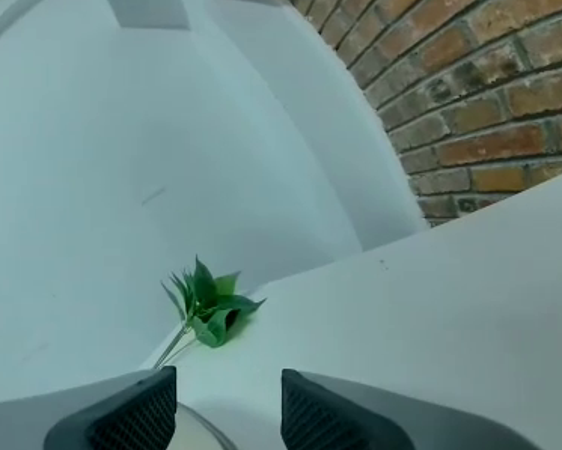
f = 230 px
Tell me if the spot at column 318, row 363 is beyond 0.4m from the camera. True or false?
false
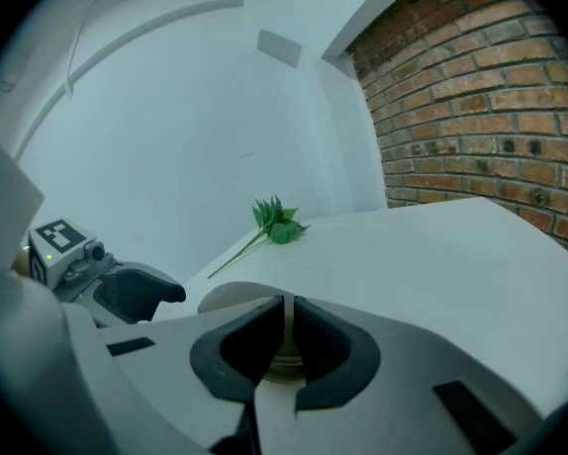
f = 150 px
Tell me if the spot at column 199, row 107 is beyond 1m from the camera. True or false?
false
